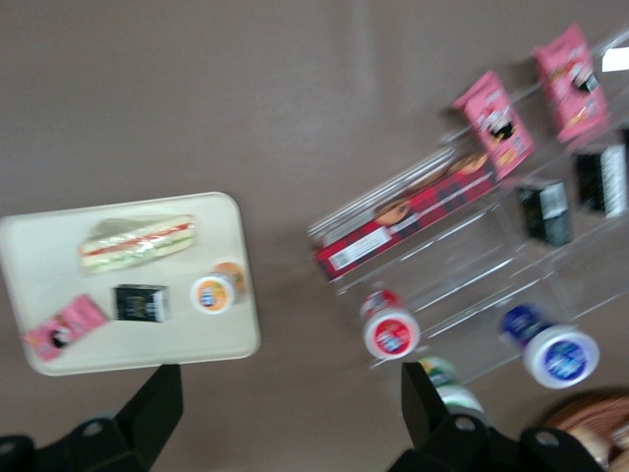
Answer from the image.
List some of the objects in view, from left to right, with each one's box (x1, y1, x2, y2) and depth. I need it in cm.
1. white tray: [0, 193, 259, 376]; 59.1 cm
2. pink snack packet: [21, 294, 108, 362]; 58.6 cm
3. wrapped sandwich: [79, 215, 196, 273]; 50.0 cm
4. small black box: [114, 284, 167, 323]; 56.7 cm
5. orange-labeled white bottle: [190, 263, 245, 315]; 50.3 cm
6. clear plastic organizer: [309, 30, 629, 383]; 57.6 cm
7. red cookie box: [314, 154, 497, 281]; 44.8 cm
8. red-labeled white bottle: [361, 290, 421, 360]; 41.5 cm
9. pink snack packet: [453, 71, 535, 180]; 46.8 cm
10. small black box: [517, 178, 572, 246]; 41.2 cm
11. blue bottle white lid: [523, 324, 600, 389]; 35.0 cm
12. pink snack packet: [533, 24, 609, 142]; 45.7 cm
13. brown wicker basket: [543, 390, 629, 460]; 56.5 cm
14. small black box: [575, 145, 627, 217]; 40.7 cm

